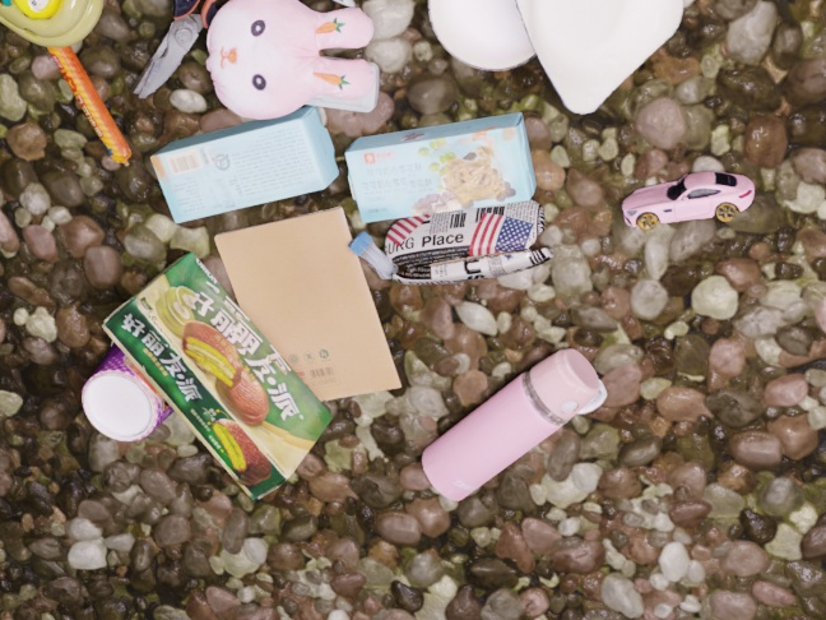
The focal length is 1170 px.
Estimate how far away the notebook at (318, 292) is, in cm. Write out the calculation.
Opposite edges: (277, 221), (336, 399)
Real size ≈ 19.6 cm
Size in the image = √((336 − 277)² + (399 − 221)²) = 188 px
Distance from the camera = focal length × real size / size in the image = 1170 × 19.6 / 188 = 122.0 cm
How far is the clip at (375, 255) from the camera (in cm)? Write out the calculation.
Opposite edges: (355, 236), (395, 277)
Real size ≈ 5.8 cm
Size in the image = √((395 − 355)² + (277 − 236)²) = 57 px
Distance from the camera = focal length × real size / size in the image = 1170 × 5.8 / 57 = 119.1 cm
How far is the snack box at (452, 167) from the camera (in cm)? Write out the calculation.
Opposite edges: (348, 183), (531, 155)
Real size ≈ 17.7 cm
Size in the image = √((531 − 348)² + (183 − 155)²) = 185 px
Distance from the camera = focal length × real size / size in the image = 1170 × 17.7 / 185 = 111.9 cm
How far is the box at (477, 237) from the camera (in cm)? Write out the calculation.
Opposite edges: (382, 250), (543, 230)
Real size ≈ 15.8 cm
Size in the image = √((543 − 382)² + (250 − 230)²) = 162 px
Distance from the camera = focal length × real size / size in the image = 1170 × 15.8 / 162 = 114.1 cm
